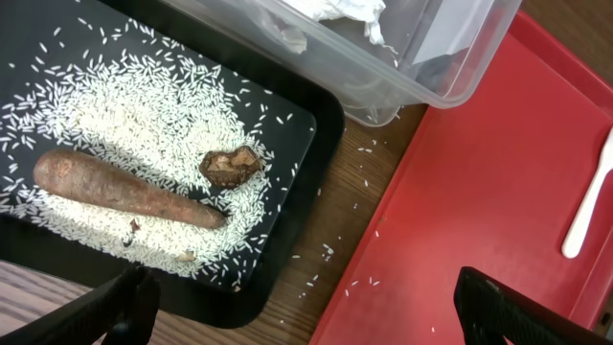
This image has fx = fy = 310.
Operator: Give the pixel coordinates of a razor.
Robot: Not in this picture
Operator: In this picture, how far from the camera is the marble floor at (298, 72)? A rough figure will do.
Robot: Not visible
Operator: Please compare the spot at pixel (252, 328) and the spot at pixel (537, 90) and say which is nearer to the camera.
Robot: The spot at pixel (252, 328)
